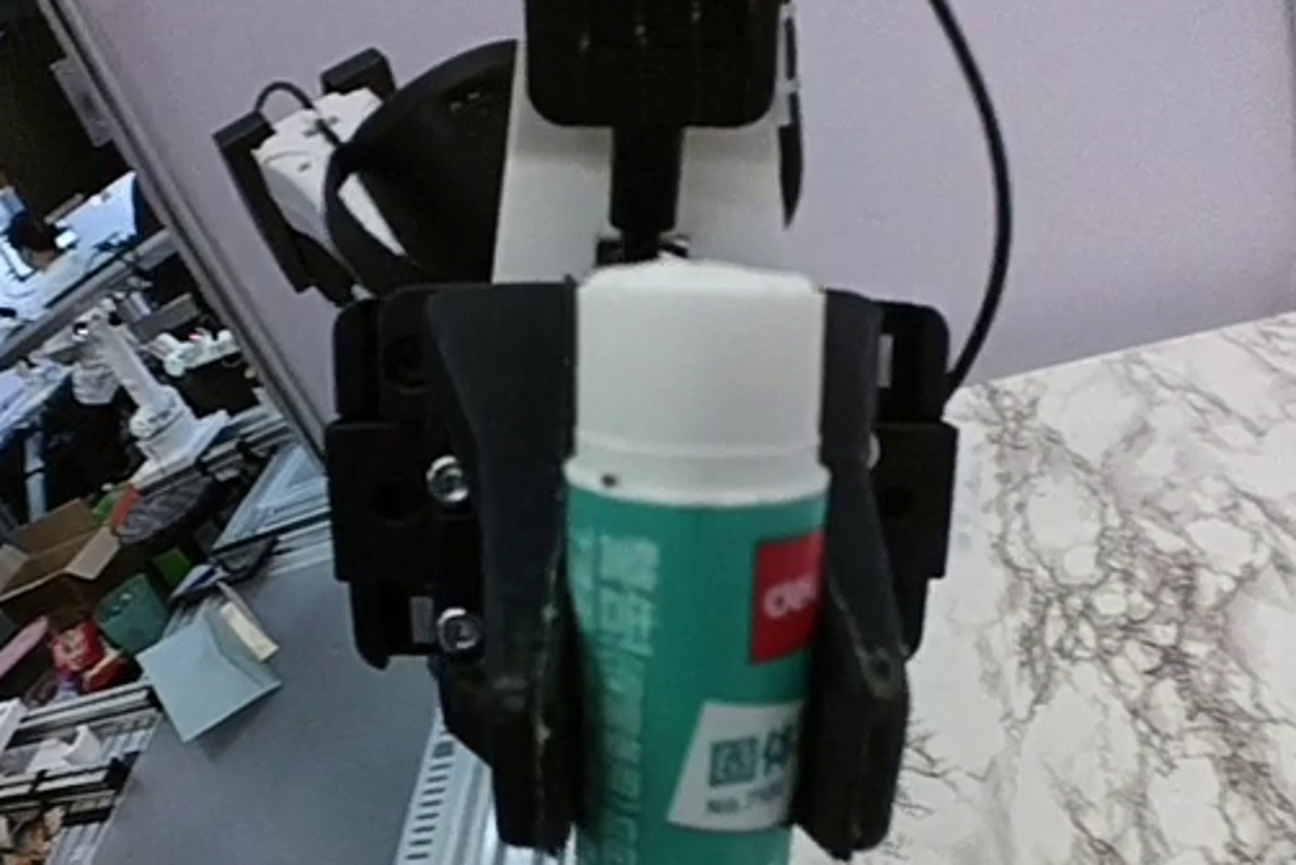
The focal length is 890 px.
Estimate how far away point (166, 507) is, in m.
1.63
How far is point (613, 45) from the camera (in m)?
0.11
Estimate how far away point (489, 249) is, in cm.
19.3
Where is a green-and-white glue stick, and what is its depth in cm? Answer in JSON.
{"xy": [695, 476], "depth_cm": 5.9}
